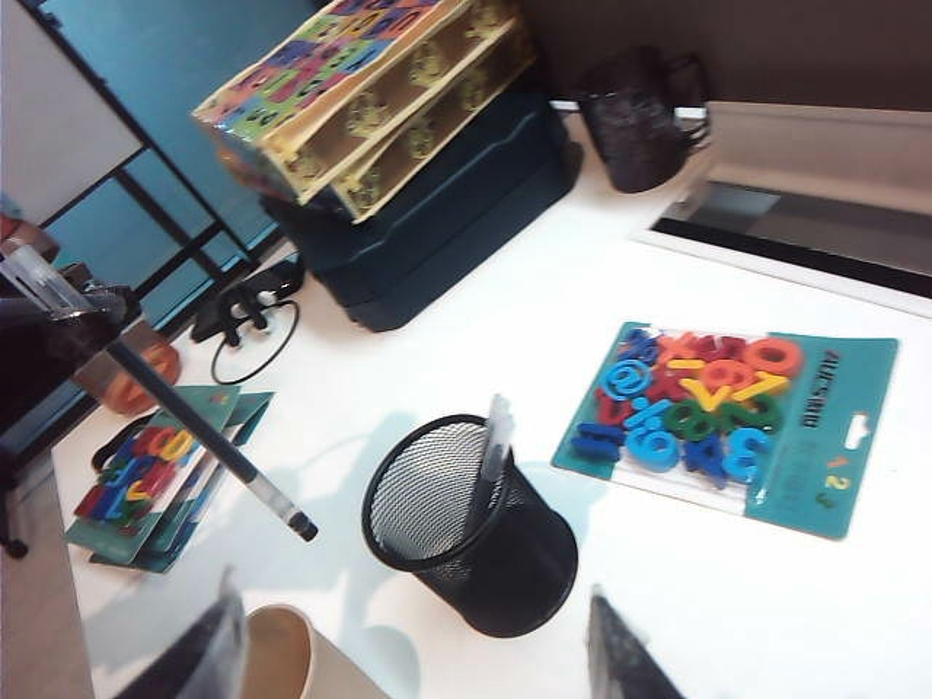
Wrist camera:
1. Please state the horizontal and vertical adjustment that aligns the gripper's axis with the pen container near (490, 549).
It's 1.3 cm to the right and 17.1 cm down in the gripper's frame.
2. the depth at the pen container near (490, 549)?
Estimated at 32.3 cm.
